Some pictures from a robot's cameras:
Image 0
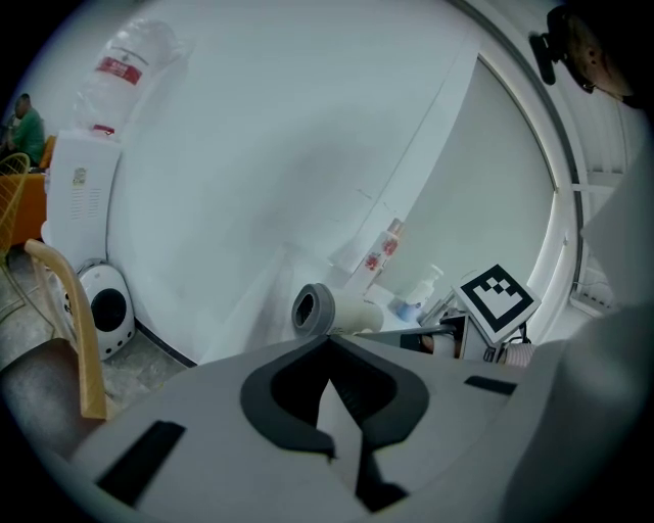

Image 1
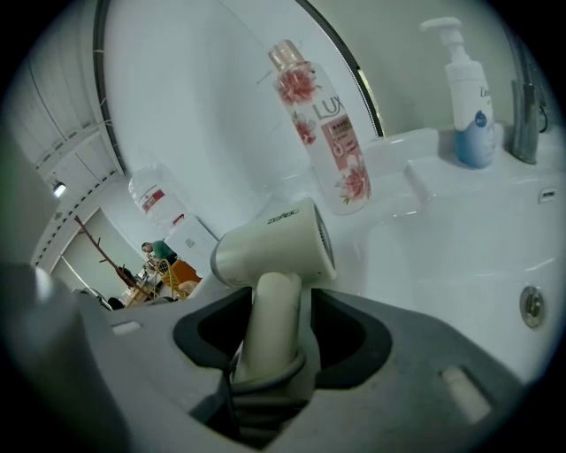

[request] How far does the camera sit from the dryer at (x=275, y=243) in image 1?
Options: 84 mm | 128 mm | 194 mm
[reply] 84 mm
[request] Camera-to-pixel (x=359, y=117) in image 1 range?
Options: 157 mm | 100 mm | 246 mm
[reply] 157 mm
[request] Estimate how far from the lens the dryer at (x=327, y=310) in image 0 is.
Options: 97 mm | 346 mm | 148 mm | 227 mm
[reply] 148 mm
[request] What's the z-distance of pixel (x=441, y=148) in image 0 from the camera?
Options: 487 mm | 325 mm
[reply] 325 mm
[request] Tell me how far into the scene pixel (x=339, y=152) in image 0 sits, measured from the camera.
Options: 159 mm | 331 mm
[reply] 331 mm
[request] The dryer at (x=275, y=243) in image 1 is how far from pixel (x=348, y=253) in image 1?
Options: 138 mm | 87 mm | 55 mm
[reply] 87 mm
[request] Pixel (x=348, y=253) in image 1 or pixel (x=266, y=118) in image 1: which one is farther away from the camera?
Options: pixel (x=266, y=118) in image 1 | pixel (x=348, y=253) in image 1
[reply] pixel (x=266, y=118) in image 1
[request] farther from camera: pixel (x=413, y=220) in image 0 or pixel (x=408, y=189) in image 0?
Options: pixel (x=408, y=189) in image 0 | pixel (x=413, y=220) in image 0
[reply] pixel (x=413, y=220) in image 0
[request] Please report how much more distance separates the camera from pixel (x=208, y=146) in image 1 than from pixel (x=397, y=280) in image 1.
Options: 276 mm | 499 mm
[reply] 276 mm
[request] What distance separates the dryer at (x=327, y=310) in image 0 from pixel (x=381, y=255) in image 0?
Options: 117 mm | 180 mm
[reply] 180 mm
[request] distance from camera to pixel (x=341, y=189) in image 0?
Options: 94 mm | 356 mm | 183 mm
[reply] 356 mm
